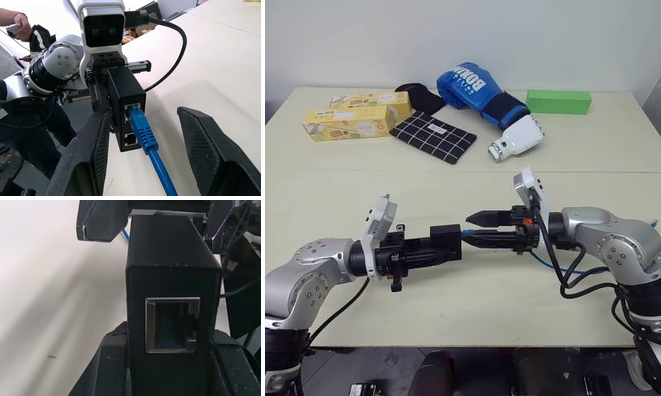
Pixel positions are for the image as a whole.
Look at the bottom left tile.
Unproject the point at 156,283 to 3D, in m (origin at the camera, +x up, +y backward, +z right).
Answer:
(0.003, -0.067, 0.006)

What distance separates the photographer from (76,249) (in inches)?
13.86

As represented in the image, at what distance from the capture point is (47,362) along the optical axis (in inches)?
8.15

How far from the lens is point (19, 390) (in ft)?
0.59

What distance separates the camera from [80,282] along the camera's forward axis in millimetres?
302

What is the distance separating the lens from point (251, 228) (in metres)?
0.28

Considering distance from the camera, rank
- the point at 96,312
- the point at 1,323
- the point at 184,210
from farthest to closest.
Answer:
1. the point at 96,312
2. the point at 1,323
3. the point at 184,210

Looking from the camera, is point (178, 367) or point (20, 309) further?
point (20, 309)

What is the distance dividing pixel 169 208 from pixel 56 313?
13.4 cm

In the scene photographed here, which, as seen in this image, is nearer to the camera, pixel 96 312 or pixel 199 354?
pixel 199 354

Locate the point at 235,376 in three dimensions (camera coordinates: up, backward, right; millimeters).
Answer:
(-18, -67, 24)

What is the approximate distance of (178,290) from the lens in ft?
0.22

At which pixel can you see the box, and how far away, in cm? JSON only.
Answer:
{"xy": [173, 324], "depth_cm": 6.9}

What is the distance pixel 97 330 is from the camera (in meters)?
0.26

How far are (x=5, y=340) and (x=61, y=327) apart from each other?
0.05 meters

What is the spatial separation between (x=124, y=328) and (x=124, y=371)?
2.3cm

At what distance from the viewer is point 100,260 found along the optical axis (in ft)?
1.17

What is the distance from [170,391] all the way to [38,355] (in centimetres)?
15.4
